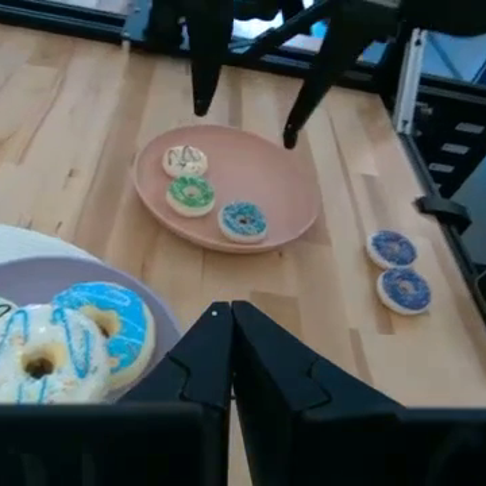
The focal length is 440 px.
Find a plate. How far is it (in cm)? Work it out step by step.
Pixel: (254, 174)
Edge pixels: (135, 162), (315, 217)
Size in pixels = √((315 − 135)² + (217 − 162)²) = 188 px
Real size ≈ 19.3 cm
Depth = focal length × real size / size in pixels = 440 × 19.3 / 188 = 45.2 cm
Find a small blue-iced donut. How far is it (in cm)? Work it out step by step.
Pixel: (401, 285)
Edge pixels: (378, 291), (429, 291)
Size in pixels = 429 − 378 = 51 px
Real size ≈ 4.9 cm
Depth = focal length × real size / size in pixels = 440 × 4.9 / 51 = 42.3 cm
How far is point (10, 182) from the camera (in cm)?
43.8
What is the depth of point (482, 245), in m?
1.81
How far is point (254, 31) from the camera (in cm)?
72.7
